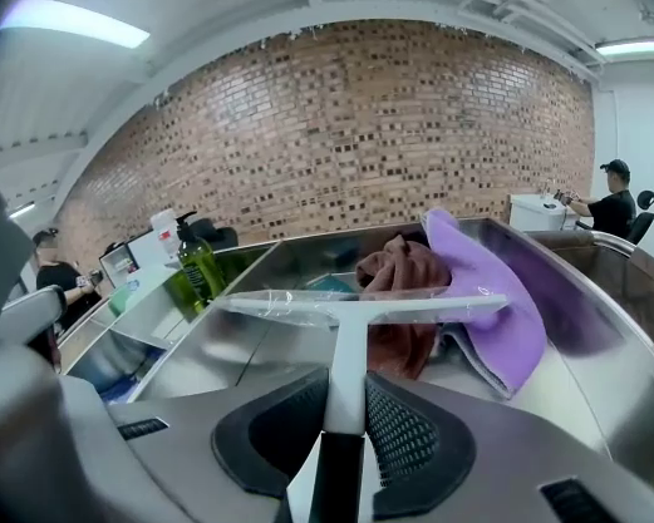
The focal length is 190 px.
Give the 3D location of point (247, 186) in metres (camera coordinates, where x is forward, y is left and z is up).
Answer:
(2.180, 0.947, 0.912)

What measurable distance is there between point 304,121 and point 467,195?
2.133 m

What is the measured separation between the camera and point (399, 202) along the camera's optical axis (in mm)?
2151

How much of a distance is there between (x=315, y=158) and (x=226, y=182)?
43.91 inches

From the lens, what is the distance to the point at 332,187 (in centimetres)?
212.7

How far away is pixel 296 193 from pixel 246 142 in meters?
0.839

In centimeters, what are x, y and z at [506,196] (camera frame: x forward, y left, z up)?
(200.0, -247.3, 99.6)

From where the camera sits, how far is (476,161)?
6.094 ft

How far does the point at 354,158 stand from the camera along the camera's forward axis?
197.9cm

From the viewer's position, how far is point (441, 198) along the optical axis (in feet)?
6.890

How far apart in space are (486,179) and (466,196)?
37.4cm

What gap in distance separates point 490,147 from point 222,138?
10.536ft

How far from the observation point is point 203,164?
2081 millimetres

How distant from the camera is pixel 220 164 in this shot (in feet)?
6.828

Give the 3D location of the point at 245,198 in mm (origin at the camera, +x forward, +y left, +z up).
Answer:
(2241, 998, 778)

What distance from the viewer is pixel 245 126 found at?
6.206 ft

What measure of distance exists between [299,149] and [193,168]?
1.379 metres

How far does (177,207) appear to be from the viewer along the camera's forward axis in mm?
2311
